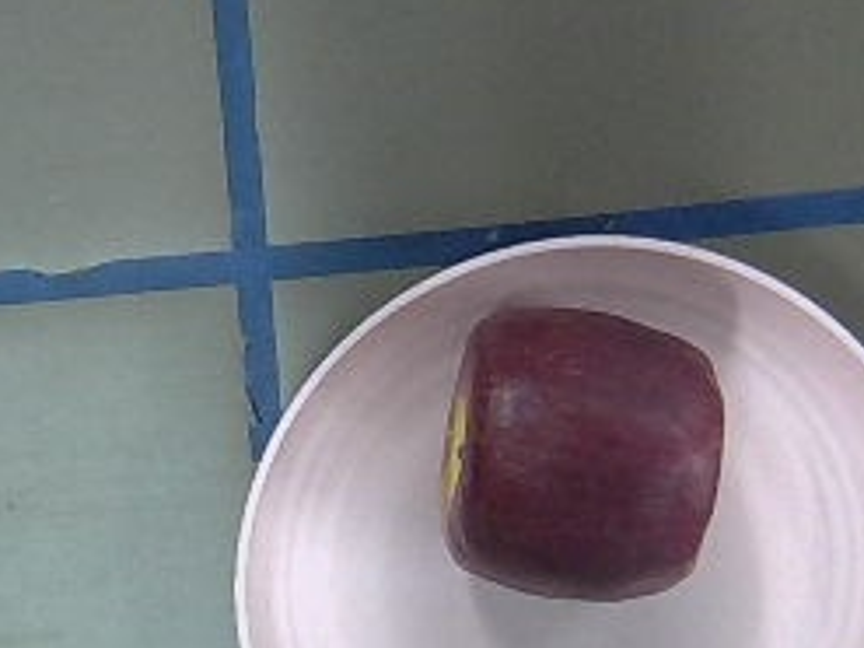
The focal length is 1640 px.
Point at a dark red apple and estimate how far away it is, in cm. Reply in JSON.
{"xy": [585, 411], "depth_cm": 39.7}
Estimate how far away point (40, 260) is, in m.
0.47
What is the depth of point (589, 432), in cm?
39.6
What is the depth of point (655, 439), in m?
0.40
